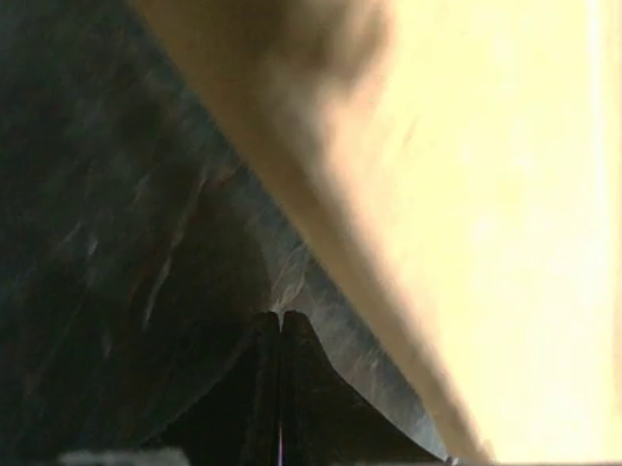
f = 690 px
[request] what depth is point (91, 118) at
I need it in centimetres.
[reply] It's about 10.4 cm away.
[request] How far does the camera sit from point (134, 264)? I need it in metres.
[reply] I'd say 0.116 m.
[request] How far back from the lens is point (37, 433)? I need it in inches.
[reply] Maybe 4.0 in.
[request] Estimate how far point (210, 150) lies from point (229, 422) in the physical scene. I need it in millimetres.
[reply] It comes to 60 mm.
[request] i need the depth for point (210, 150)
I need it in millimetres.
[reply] That's 131 mm.
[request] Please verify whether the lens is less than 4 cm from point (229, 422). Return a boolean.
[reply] false
